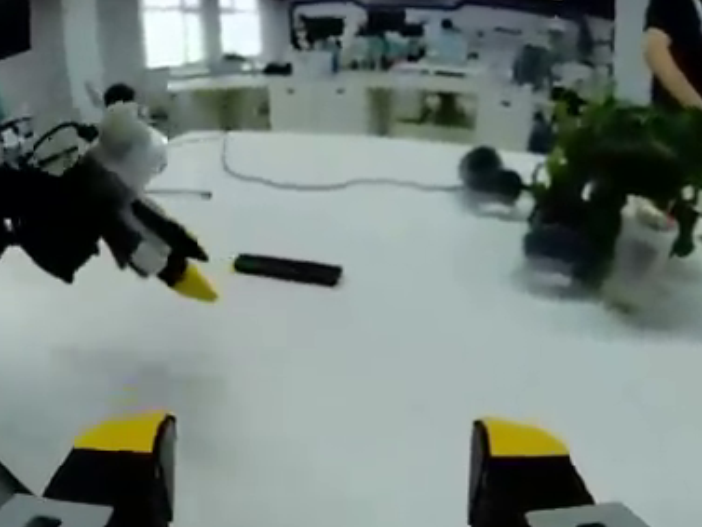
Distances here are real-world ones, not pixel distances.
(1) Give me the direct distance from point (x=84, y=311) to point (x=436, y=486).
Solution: about 453 mm
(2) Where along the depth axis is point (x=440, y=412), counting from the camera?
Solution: about 333 mm
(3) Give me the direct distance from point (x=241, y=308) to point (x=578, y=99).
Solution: about 2850 mm
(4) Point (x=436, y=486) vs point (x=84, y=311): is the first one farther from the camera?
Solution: no
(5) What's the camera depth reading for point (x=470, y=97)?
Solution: about 2567 mm
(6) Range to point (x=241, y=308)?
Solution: about 456 mm
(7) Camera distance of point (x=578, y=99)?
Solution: about 2324 mm
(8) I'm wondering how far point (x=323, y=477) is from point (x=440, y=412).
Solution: about 120 mm
